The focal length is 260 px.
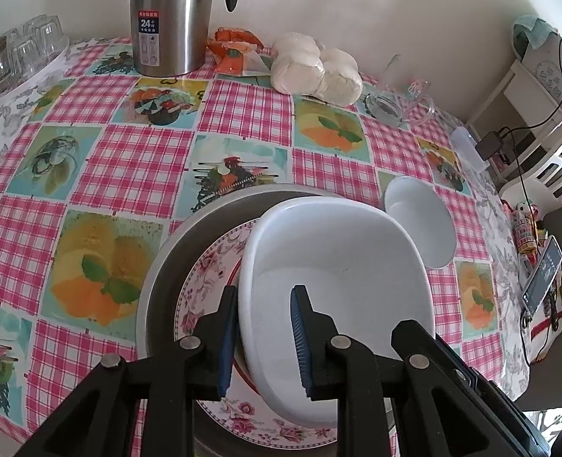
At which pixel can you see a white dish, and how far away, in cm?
(335, 296), 17.2 cm

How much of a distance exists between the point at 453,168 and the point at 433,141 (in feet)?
0.221

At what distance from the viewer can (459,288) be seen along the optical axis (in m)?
0.306

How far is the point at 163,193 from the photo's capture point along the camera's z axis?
25.1 cm

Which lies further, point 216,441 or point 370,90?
point 370,90

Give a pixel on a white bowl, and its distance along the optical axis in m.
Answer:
(420, 228), 0.290 m

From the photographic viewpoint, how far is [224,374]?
72 millimetres

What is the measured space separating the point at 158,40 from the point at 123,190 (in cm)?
23.4

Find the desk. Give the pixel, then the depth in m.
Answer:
[128,172], 0.250 m

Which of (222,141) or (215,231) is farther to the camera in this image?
(222,141)

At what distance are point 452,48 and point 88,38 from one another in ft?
2.851

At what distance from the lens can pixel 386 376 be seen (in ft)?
0.225

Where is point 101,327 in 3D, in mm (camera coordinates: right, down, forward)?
(-155, 88, 178)

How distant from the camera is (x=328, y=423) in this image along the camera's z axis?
0.087m

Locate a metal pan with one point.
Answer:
(166, 270)

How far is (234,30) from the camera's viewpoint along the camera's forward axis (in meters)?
0.367

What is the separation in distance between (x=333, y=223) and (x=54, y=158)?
0.331 metres

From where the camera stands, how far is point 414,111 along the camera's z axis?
1.598 ft

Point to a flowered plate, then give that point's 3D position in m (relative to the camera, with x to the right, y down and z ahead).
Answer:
(213,270), at (-0.050, 0.032, 0.189)

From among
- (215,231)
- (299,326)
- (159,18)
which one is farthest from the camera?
(159,18)

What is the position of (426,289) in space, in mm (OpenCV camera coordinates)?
(84, 35, 132)

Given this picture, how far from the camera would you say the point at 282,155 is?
0.317 metres
